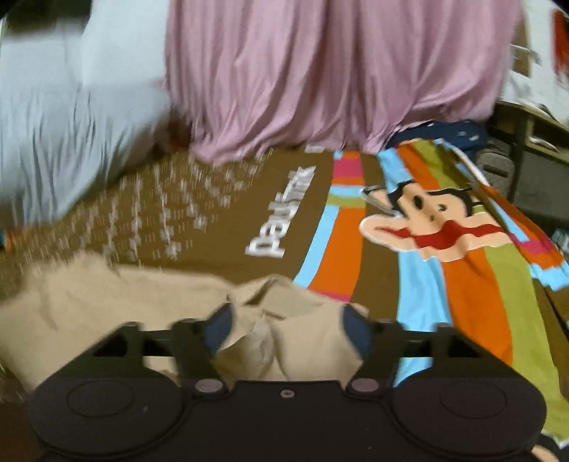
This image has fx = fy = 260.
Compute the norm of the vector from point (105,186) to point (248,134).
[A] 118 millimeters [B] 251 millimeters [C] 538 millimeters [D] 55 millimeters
[C]
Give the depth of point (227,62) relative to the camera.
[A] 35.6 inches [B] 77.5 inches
[A]
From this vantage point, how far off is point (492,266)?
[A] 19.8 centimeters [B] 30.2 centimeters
[B]
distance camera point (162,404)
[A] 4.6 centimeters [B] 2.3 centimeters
[A]
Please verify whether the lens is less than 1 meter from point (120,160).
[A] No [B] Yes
[B]
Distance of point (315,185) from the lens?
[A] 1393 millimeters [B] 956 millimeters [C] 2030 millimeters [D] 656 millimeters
[D]
